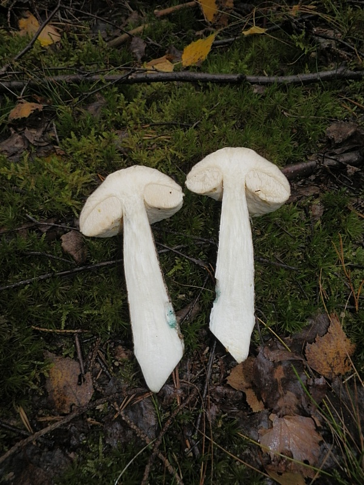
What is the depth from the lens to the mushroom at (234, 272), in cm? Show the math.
Edge pixels: (257, 153), (210, 330)
True size across the view ≈ 15.5 cm
Size in the image = √((257 − 210)² + (330 − 153)²) = 183 px
Focal length ≈ 340 px
Distance = focal length × true size / size in the image = 340 × 15.5 / 183 = 28.8 cm
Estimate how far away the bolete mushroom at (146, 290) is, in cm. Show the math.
Edge pixels: (153, 168), (152, 391)
True size across the view ≈ 18.2 cm
Size in the image = √((153 − 152)² + (391 − 168)²) = 223 px
Distance = focal length × true size / size in the image = 340 × 18.2 / 223 = 27.7 cm
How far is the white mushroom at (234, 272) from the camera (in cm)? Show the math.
Edge pixels: (257, 153), (210, 330)
True size across the view ≈ 15.5 cm
Size in the image = √((257 − 210)² + (330 − 153)²) = 183 px
Distance = focal length × true size / size in the image = 340 × 15.5 / 183 = 28.8 cm
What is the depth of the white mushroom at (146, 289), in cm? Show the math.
Edge pixels: (152, 168), (150, 390)
True size across the view ≈ 18.1 cm
Size in the image = √((152 − 150)² + (390 − 168)²) = 222 px
Distance = focal length × true size / size in the image = 340 × 18.1 / 222 = 27.7 cm
